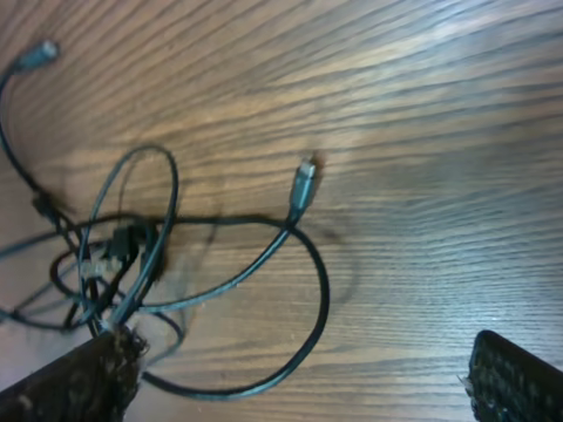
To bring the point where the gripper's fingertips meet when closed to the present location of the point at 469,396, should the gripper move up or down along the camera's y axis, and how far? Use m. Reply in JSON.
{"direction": "down", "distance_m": 0.073}

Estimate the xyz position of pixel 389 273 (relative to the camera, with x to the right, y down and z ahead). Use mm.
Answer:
(60, 34, 205)

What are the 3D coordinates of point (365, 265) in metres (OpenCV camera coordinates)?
(0.047, 0.031, 0.210)

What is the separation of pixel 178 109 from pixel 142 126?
1.35 inches

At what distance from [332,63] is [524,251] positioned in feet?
0.410

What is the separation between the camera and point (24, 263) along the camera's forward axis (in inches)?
15.68

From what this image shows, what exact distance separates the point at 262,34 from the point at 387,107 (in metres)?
0.072

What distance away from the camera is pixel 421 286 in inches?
7.82

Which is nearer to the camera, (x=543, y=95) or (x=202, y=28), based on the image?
(x=543, y=95)

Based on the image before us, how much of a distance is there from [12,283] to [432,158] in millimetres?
452

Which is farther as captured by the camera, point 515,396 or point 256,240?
point 256,240

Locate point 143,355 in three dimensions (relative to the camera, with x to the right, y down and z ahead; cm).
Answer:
(-12.6, 13.3, 35.9)

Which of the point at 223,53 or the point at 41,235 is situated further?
the point at 41,235

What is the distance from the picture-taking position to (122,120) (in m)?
0.257

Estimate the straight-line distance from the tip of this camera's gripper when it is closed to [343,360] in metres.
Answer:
0.167

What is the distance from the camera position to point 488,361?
84mm

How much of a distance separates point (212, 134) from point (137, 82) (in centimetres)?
6.0

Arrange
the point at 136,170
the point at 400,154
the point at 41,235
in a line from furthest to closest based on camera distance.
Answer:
the point at 41,235, the point at 136,170, the point at 400,154

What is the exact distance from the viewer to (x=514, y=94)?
0.480ft

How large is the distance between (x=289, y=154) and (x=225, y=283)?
10.0cm

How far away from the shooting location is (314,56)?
180mm

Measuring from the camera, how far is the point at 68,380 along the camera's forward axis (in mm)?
71

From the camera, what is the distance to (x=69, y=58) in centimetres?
25.8

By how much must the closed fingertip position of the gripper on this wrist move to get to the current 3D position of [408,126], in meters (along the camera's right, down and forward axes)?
(0.052, -0.074, 0.076)

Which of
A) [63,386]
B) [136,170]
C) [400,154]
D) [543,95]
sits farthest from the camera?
[136,170]

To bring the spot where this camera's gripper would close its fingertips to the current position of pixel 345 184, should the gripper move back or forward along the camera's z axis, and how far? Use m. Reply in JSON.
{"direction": "forward", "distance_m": 0.103}

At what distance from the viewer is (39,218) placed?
1.157 feet
